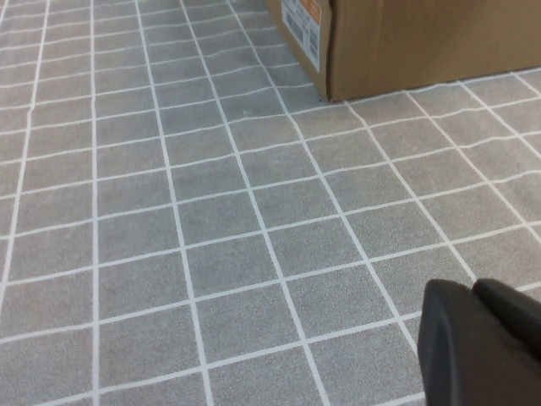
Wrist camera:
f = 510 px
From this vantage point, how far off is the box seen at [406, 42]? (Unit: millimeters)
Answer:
377 millimeters, roughly.
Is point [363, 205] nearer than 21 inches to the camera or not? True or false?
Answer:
true
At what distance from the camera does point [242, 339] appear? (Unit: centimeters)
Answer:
Its depth is about 25.0 centimeters.
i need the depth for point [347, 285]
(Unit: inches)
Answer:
10.7 inches from the camera.
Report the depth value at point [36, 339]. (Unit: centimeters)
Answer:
Roughly 25.5 centimeters from the viewpoint.
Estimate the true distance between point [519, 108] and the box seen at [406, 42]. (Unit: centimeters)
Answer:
Around 9.8 centimeters.
